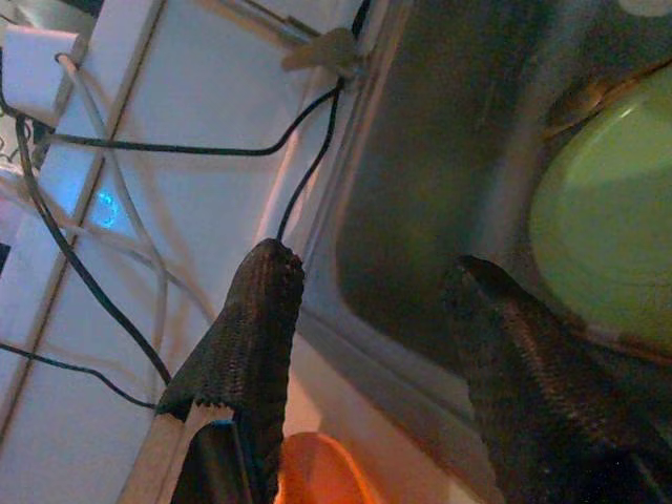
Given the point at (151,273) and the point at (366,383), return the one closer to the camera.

That would be the point at (366,383).

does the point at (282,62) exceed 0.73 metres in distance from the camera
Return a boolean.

False

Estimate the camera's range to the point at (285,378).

Maybe 0.079 metres.

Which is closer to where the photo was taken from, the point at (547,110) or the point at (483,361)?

The point at (483,361), it seems.

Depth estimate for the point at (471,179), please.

I'd estimate 0.413 metres.

